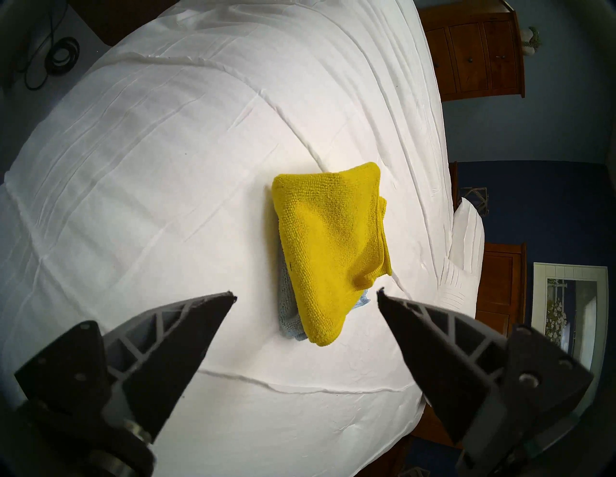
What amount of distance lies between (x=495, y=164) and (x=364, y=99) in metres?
2.718

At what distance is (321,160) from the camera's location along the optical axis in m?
0.248

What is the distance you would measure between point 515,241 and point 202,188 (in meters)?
2.414

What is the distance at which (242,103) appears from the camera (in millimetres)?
191

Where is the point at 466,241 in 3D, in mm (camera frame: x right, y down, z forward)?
(963, 44, 1301)

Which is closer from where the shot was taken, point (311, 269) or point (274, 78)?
point (311, 269)

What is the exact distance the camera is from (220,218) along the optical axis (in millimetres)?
167

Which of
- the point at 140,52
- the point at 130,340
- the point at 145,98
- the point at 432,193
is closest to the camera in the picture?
the point at 130,340

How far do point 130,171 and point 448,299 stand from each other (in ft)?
4.141

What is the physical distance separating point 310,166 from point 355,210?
67mm

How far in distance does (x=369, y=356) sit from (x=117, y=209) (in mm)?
399

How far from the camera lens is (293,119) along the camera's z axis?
0.222 meters

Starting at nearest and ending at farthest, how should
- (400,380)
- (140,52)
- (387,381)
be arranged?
(140,52), (387,381), (400,380)

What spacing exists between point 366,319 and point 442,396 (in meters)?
0.306

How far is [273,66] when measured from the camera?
0.715 ft

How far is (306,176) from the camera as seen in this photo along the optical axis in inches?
7.04

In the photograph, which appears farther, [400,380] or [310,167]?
[400,380]

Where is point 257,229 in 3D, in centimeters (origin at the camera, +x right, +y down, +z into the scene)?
(-3.8, -0.4, 18.8)

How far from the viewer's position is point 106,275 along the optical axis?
0.409 ft

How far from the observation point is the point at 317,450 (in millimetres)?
271

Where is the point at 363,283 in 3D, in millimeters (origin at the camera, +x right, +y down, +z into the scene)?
(62, 52, 242)

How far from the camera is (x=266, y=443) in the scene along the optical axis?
7.81 inches

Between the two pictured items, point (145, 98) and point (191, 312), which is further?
point (145, 98)
